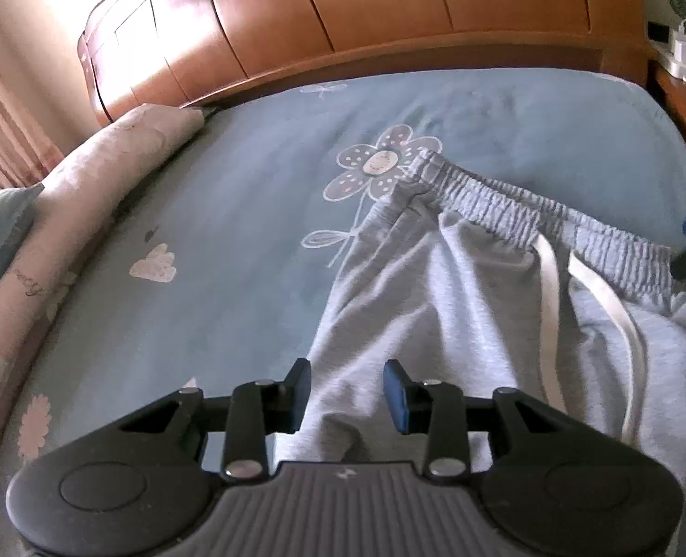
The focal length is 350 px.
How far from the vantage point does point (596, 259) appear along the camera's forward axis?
22.2 cm

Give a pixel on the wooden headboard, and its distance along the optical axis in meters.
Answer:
(350, 19), 0.523 meters

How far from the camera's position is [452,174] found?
0.316 meters

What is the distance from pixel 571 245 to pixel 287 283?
0.266 metres

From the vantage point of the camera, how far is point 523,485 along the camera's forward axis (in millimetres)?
50

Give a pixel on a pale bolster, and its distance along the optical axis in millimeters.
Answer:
[94, 168], 577 millimeters

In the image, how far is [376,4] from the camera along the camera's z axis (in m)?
0.479

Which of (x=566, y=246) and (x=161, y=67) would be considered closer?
(x=566, y=246)

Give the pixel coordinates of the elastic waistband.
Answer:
[512,205]

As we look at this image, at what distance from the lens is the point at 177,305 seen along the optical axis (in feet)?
1.278

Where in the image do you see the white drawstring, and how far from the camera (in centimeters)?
(549, 274), 23.4 centimeters

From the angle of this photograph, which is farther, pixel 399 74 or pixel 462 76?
pixel 399 74

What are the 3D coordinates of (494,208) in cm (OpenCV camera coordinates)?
(13.2, -6.2, 28.1)

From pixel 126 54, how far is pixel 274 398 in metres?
1.265

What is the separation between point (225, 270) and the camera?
394 mm

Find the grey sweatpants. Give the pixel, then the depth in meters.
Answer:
[443,307], 0.254 meters

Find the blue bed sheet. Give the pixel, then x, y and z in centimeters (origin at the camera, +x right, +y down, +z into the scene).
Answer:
[234, 228], at (-14.4, -6.7, 44.2)

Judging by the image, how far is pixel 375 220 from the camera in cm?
32.8

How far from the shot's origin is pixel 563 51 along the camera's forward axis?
39.6 cm

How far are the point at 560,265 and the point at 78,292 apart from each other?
0.772 m

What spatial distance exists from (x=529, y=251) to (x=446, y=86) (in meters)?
0.364

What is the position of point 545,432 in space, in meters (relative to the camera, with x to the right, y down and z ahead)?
(0.052, 0.039, 0.071)

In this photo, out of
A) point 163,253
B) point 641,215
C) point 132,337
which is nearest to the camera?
point 641,215
